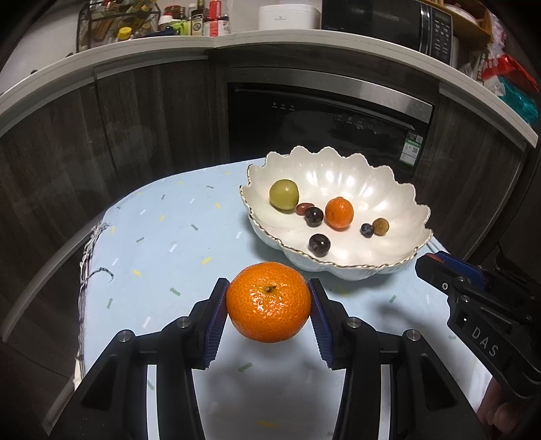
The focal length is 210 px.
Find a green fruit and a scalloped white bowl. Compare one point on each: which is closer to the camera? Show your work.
Green fruit: pixel (284, 191), depth ≈ 30.2 cm
Scalloped white bowl: pixel (324, 176), depth ≈ 37.6 cm
Compare the depths: 30.2 < 37.6
Closer: green fruit
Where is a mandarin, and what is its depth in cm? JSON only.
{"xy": [267, 300], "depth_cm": 9.1}
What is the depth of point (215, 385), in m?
0.15
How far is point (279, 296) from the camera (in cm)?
9.2
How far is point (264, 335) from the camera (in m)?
0.09
